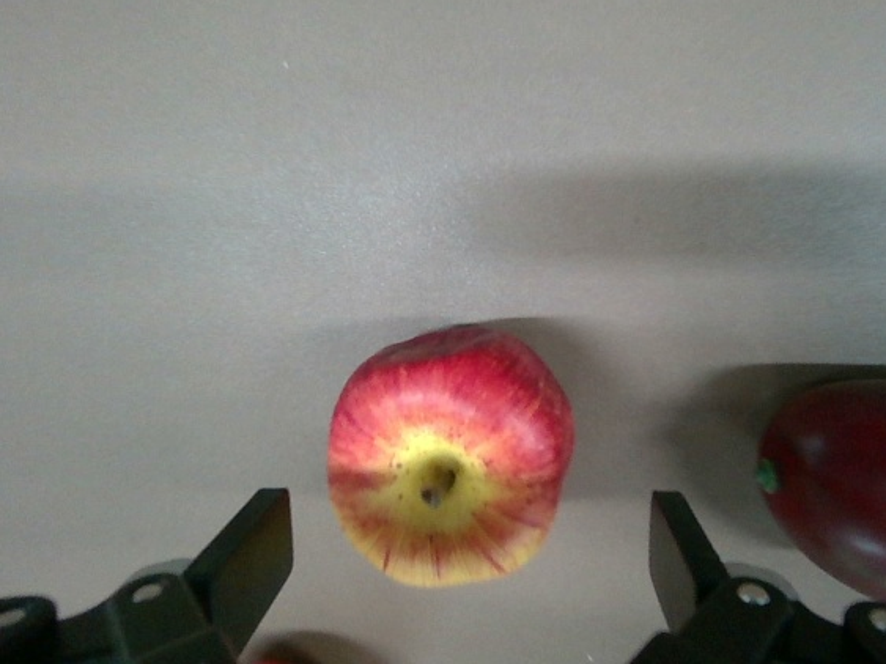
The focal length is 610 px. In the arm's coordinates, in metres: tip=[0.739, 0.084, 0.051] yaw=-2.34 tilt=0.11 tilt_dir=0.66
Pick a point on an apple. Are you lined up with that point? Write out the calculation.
Apple: at (447, 452)
Where the gripper would land: (470, 523)
Error right in the picture ≈ -0.003 m
Error up in the picture ≈ 0.023 m
Picture right, in the arm's axes = (cos(yaw), sin(yaw)) = (cos(-2.34), sin(-2.34)) = (-0.696, -0.718)
Picture up, in the arm's axes = (-sin(yaw), cos(yaw)) = (0.718, -0.696)
Move = error right * picture right + error up * picture up = -0.003 * (-0.696, -0.718) + 0.023 * (0.718, -0.696) = (0.019, -0.014) m
Target = tip + move = (0.739, 0.084) + (0.019, -0.014) = (0.758, 0.070) m
Length of the move = sqrt(0.019^2 + (-0.014)^2) = 0.024 m
Lined up (within 0.02 m)? 0.024 >= 0.02, so no
